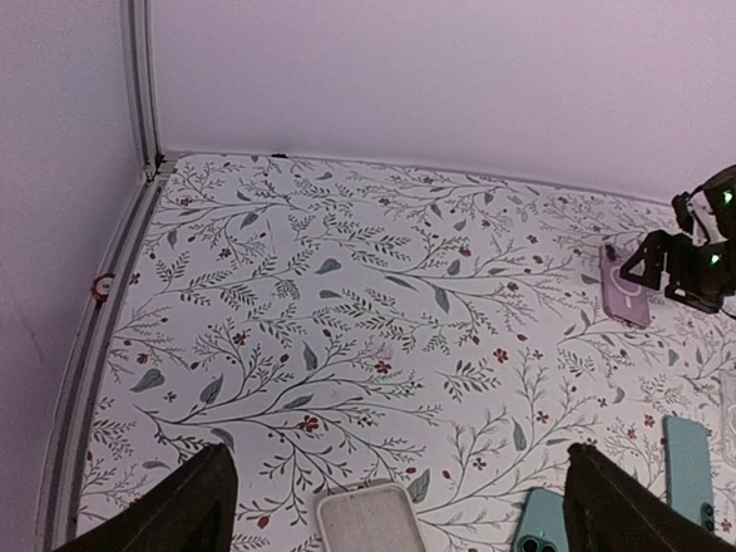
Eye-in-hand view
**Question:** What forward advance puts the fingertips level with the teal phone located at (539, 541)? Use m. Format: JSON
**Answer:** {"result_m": 0.100}

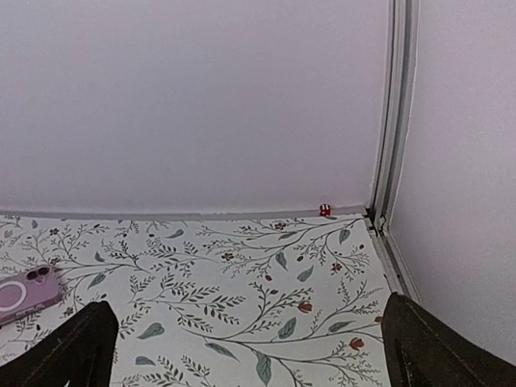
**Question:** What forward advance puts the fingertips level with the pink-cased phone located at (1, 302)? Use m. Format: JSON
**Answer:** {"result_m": 0.144}

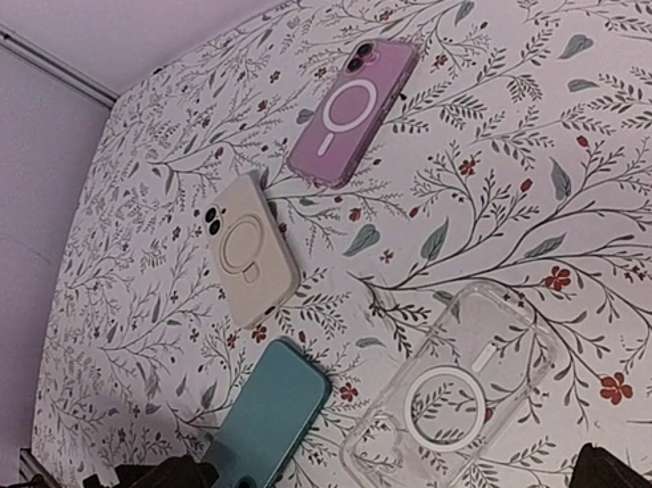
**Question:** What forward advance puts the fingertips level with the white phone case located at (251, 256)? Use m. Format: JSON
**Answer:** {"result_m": 0.287}

